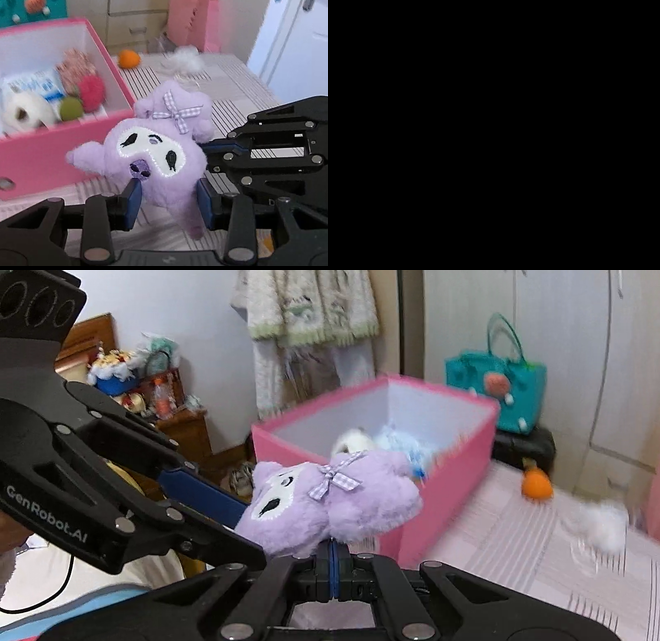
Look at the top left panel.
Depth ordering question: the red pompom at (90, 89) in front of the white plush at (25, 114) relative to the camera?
No
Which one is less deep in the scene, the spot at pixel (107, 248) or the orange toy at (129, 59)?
The spot at pixel (107, 248)
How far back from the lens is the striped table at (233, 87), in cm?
Around 53.9 cm
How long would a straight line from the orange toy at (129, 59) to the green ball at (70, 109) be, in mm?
Around 197 mm
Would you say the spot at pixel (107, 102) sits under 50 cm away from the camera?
Yes
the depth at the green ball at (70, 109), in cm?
Around 35.5 cm
